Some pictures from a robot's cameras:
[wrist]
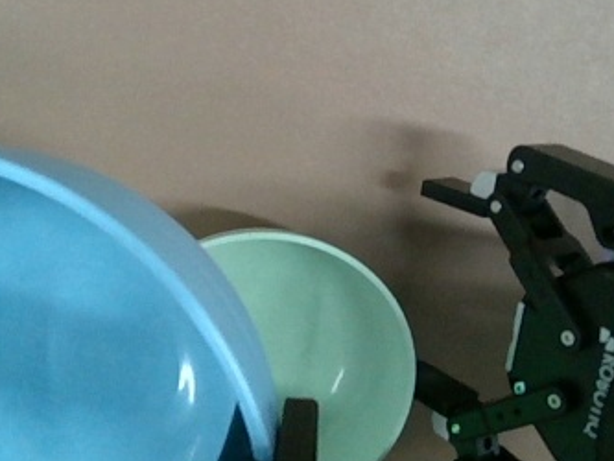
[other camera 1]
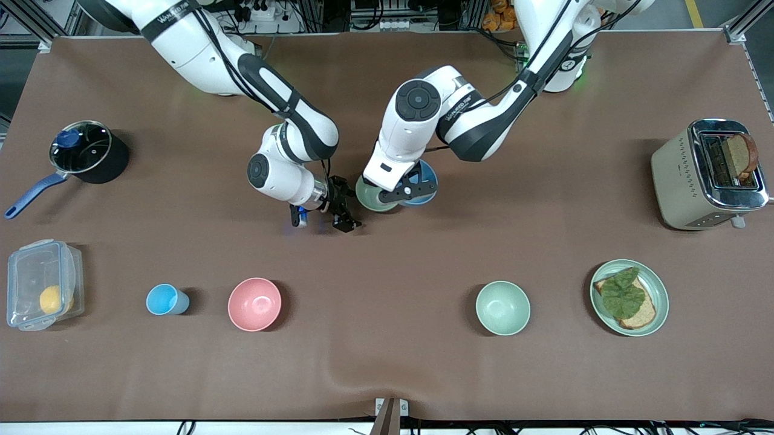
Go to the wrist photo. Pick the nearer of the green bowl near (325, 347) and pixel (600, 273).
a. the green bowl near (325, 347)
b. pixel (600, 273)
b.
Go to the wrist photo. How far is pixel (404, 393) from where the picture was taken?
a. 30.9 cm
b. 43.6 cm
a.
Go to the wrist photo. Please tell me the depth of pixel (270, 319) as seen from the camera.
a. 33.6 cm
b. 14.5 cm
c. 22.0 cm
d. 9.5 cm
a.
